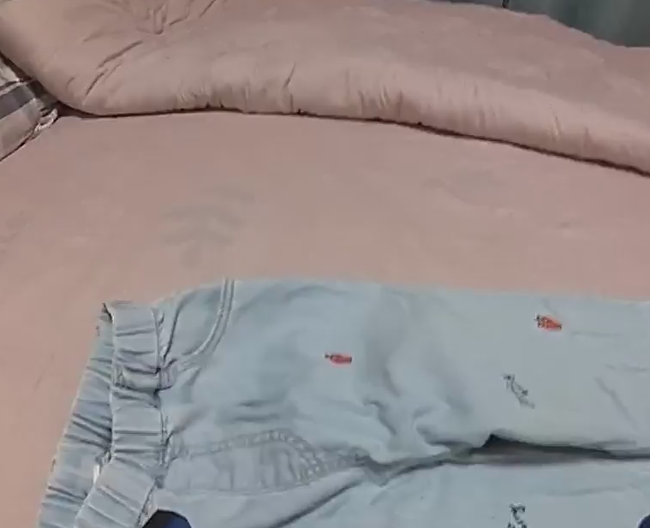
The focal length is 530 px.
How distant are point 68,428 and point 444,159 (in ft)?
1.66

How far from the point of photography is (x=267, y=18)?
3.217ft

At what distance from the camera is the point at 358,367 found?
0.31m

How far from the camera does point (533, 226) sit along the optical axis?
0.50m

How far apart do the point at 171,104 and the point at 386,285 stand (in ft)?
1.64

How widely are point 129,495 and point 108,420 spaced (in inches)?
1.85

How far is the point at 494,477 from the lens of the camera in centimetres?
26.2

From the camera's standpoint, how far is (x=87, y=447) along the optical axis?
0.25m

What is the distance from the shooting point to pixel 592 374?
31.7cm

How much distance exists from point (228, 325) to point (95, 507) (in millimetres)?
150

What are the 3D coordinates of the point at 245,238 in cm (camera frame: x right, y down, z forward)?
(-7.1, -2.4, 46.9)

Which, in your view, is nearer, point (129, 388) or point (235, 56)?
point (129, 388)

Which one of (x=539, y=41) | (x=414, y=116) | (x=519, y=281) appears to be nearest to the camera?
(x=519, y=281)

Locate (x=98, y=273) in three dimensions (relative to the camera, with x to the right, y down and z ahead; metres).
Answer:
(-0.199, 0.001, 0.431)

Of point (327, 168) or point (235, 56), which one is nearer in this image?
point (327, 168)

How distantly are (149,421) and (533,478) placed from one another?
220 mm

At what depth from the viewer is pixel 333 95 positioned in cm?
69.2

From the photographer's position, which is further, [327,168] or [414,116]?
[414,116]

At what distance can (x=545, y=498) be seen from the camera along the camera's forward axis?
25.0 cm

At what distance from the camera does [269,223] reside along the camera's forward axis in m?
0.49

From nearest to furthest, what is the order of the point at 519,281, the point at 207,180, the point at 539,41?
the point at 519,281 < the point at 207,180 < the point at 539,41

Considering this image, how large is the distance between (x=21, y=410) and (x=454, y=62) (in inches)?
29.29

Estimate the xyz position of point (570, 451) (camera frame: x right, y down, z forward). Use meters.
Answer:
(0.144, 0.108, 0.271)
